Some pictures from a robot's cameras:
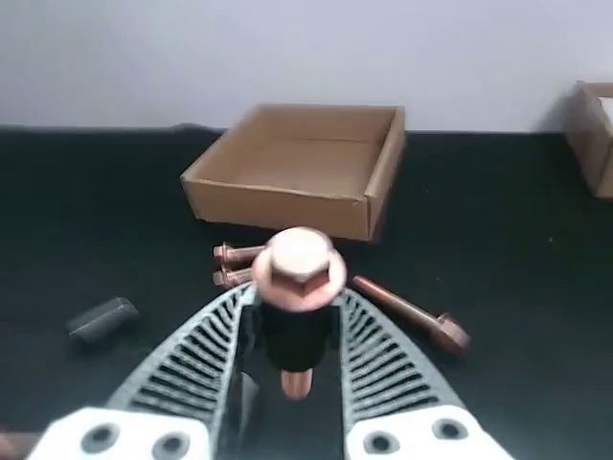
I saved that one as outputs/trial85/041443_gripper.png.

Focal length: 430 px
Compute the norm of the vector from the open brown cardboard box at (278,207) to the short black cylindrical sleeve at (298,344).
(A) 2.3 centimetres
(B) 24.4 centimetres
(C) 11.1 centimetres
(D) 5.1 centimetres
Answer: (B)
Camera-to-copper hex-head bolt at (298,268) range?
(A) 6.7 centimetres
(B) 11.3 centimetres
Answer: (B)
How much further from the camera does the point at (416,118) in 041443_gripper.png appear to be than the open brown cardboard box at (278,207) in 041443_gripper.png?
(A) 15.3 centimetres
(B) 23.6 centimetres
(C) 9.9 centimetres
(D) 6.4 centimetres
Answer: (A)
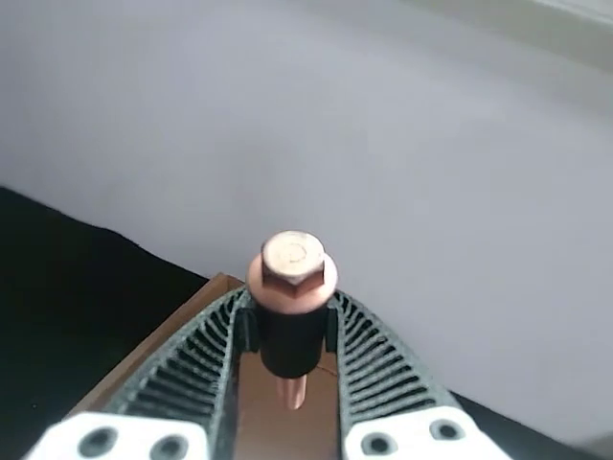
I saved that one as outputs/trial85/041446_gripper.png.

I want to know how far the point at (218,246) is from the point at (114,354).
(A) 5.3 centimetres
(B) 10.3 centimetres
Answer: (B)
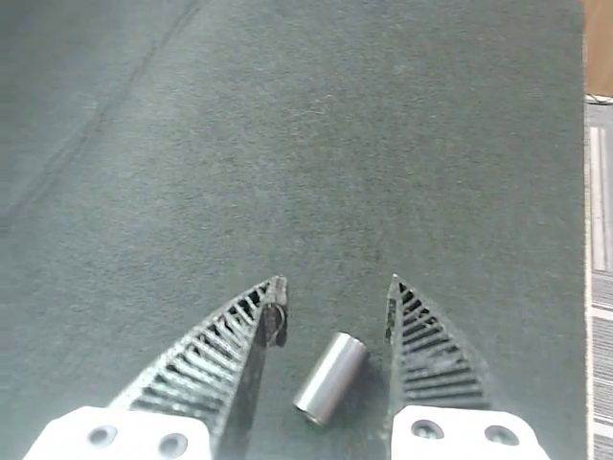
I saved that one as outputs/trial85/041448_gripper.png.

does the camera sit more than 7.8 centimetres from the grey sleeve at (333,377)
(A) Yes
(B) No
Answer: (A)
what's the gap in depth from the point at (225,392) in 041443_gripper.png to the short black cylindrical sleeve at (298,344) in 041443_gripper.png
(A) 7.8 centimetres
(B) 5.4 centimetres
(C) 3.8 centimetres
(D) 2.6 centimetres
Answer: (C)
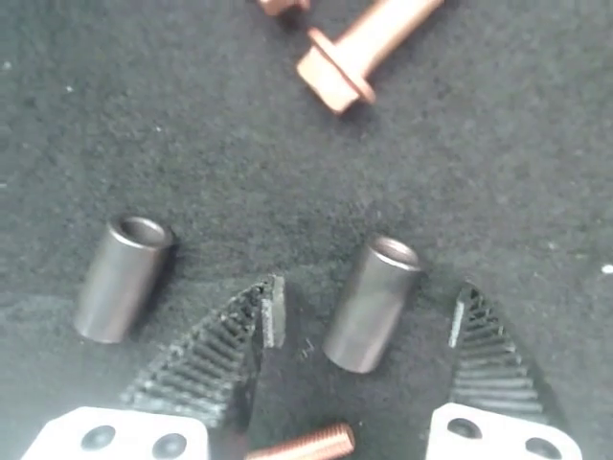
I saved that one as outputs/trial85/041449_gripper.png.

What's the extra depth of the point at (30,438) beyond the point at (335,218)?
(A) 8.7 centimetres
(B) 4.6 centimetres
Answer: (B)
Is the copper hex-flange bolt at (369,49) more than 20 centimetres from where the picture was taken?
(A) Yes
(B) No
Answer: (B)
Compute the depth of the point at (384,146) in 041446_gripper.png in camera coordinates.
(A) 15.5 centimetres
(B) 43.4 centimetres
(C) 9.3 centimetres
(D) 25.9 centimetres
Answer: (D)
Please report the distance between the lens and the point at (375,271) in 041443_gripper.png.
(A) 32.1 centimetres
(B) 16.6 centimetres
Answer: (A)
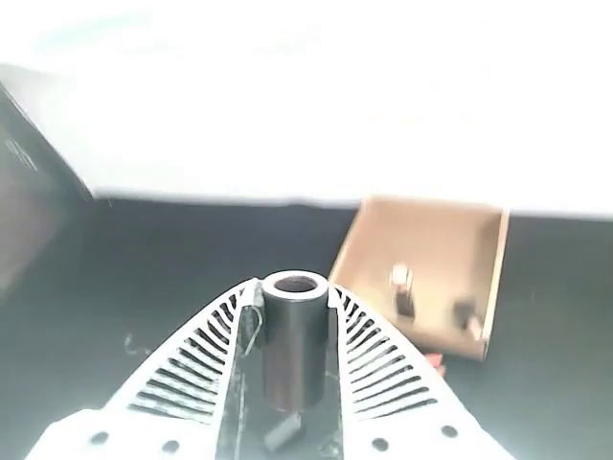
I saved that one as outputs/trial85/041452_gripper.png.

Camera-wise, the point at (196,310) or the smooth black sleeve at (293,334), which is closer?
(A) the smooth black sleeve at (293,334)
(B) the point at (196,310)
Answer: (A)
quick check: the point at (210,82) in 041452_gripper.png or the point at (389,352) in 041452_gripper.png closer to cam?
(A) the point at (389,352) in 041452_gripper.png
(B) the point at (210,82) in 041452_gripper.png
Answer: (A)
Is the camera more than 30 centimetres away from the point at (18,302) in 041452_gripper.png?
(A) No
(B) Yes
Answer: (B)
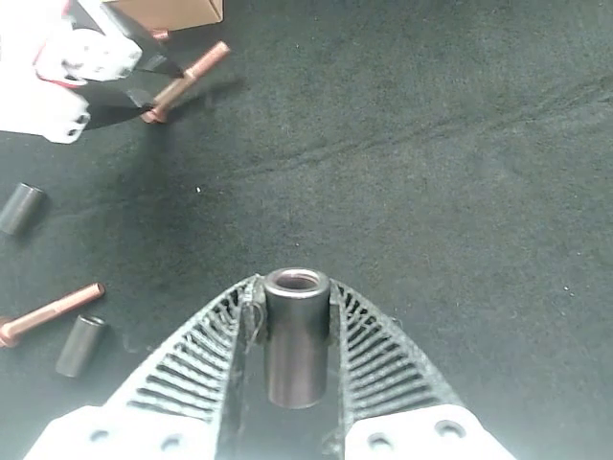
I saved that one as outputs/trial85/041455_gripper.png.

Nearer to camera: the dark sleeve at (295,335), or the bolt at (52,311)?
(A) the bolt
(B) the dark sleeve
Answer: (B)
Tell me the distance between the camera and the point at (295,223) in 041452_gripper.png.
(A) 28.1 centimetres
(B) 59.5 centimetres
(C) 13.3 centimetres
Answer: (B)
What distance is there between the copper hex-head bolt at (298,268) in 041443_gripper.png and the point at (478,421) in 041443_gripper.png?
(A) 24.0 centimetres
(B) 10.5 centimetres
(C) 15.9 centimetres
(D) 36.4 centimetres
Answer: (C)
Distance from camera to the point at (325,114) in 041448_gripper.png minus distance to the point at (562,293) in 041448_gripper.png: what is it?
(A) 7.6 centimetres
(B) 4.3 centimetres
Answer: (A)
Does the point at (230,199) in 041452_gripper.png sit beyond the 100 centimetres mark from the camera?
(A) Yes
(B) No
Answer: (B)
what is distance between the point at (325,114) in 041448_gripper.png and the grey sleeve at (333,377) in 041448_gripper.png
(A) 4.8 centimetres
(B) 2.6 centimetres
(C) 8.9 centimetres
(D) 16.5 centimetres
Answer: (D)
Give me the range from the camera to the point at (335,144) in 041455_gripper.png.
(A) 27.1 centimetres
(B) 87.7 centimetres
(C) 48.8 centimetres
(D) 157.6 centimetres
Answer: (A)
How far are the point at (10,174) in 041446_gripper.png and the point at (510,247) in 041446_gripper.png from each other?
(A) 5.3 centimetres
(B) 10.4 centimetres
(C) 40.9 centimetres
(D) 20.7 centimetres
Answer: (C)
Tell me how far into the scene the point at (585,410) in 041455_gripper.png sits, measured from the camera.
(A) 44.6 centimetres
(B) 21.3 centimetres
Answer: (B)
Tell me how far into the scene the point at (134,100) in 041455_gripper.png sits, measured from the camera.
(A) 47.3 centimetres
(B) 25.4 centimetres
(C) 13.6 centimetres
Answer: (B)
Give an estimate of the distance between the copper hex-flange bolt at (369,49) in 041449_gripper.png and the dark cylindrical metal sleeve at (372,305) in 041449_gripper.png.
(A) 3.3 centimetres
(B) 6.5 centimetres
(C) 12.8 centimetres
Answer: (B)
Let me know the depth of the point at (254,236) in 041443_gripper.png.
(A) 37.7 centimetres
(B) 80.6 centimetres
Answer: (A)
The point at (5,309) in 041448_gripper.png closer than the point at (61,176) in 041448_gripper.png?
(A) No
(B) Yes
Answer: (B)
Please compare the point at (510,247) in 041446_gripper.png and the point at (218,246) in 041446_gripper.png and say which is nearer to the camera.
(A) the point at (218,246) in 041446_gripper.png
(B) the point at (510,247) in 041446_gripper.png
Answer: (B)
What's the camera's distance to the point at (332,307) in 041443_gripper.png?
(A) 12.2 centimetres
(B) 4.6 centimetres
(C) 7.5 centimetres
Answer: (A)
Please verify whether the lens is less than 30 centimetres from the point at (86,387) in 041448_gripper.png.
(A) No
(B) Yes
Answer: (B)
